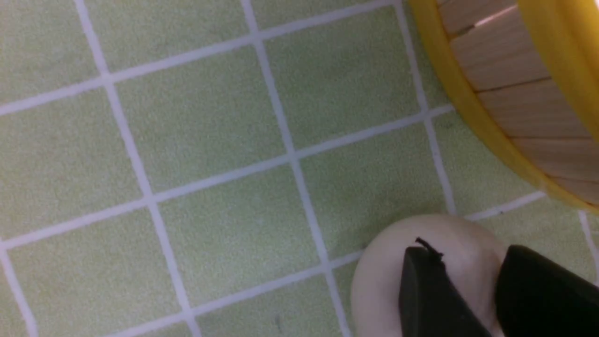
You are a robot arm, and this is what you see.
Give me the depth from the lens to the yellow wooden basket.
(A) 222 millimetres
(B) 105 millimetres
(B)

